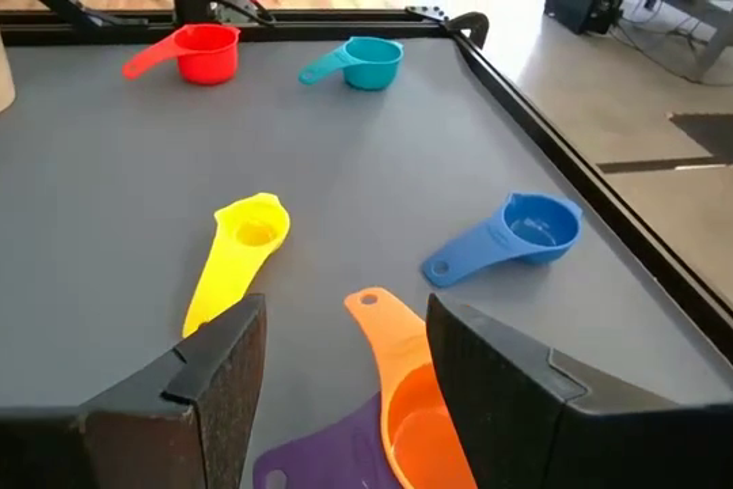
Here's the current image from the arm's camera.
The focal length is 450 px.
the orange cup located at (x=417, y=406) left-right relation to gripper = Right.
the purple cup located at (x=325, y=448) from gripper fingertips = 4.8 inches.
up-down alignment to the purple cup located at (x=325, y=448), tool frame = 4.1 inches down.
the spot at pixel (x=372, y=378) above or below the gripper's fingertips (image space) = Below.
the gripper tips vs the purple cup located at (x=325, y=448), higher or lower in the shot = Higher.
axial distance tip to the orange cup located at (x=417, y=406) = 3.9 inches.
